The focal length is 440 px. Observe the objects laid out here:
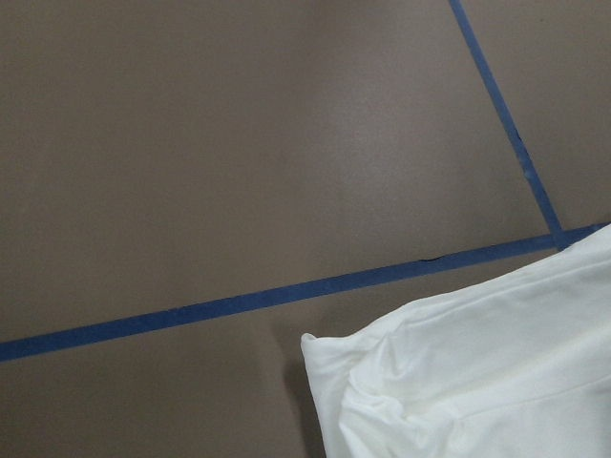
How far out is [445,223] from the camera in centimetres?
29.5

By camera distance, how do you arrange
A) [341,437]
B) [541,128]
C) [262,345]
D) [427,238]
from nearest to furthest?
[341,437] < [262,345] < [427,238] < [541,128]

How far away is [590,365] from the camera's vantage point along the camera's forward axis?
269mm

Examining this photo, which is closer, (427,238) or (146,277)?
(146,277)

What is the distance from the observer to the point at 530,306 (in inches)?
10.65

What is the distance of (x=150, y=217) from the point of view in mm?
270

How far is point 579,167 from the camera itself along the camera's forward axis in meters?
0.327

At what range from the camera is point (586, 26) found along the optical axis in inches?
14.98

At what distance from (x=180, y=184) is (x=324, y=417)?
16.2 cm

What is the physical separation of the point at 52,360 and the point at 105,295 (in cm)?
4.2

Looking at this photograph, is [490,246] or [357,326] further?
[490,246]

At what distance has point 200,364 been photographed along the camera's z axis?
0.802ft

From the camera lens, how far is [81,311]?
0.808 ft

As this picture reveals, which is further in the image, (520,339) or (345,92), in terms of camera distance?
(345,92)

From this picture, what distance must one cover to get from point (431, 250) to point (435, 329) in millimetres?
56

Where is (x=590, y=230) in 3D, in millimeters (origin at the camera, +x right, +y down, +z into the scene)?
(199, -1, 310)

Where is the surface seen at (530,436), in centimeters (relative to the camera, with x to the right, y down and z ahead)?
(12.7, 11.6, 25.1)

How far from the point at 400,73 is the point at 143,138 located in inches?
7.52

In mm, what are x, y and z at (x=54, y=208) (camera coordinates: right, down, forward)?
(-150, -14, 265)

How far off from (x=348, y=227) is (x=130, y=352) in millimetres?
147

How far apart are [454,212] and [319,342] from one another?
131 mm

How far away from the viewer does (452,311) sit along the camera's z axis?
10.25 inches

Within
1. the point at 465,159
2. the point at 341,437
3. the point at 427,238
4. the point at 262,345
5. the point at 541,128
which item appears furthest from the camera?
the point at 541,128
